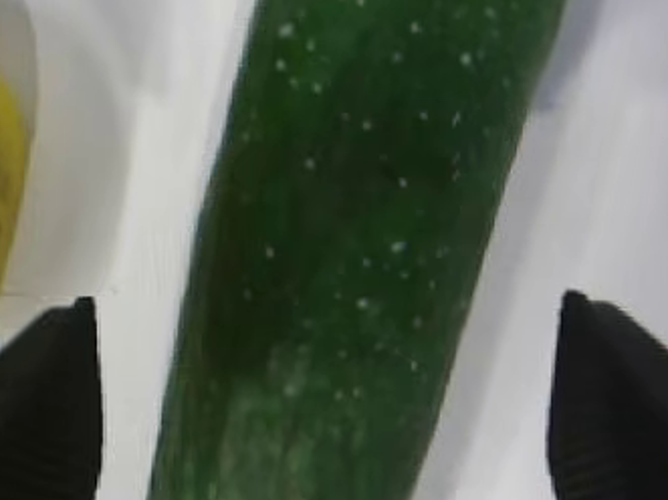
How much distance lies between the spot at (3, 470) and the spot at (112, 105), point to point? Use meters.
Estimated: 0.094 m.
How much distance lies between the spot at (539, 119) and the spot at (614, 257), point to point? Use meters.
Estimated: 0.028 m.
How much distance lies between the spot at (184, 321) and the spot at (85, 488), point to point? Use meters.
Estimated: 0.039 m.
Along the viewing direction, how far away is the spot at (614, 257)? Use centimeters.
That's 17.7 cm.
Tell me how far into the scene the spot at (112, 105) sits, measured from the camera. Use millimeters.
The depth is 172 mm.
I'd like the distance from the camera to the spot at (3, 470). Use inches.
The camera is 3.6 in from the spot at (3, 470).
